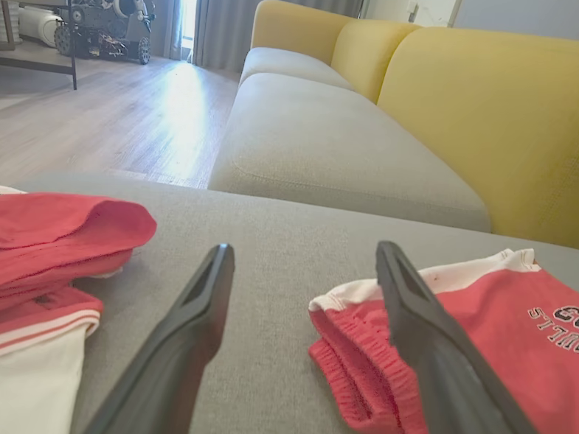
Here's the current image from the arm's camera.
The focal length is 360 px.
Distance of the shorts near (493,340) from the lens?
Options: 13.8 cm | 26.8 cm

26.8 cm

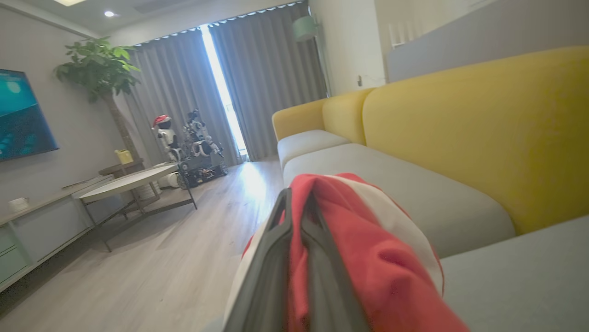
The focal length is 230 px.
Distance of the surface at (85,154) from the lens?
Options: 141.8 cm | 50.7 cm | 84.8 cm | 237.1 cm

237.1 cm

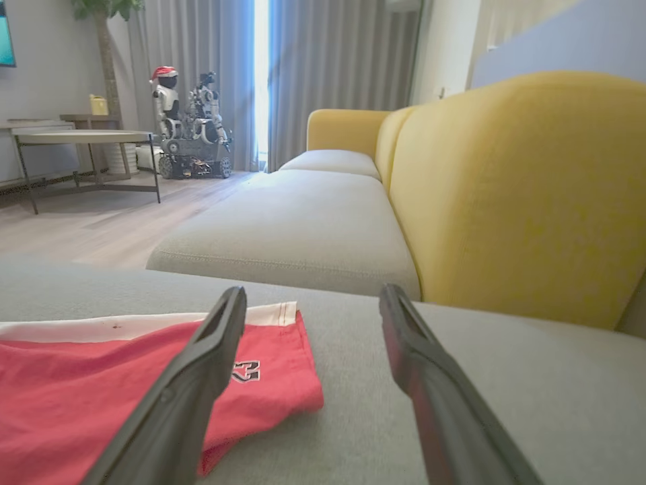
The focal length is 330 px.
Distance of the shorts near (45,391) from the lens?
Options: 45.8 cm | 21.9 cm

21.9 cm

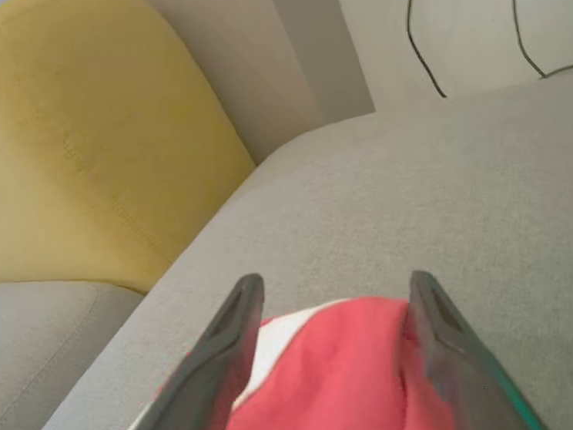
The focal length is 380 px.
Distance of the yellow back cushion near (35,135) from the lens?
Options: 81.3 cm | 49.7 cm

49.7 cm

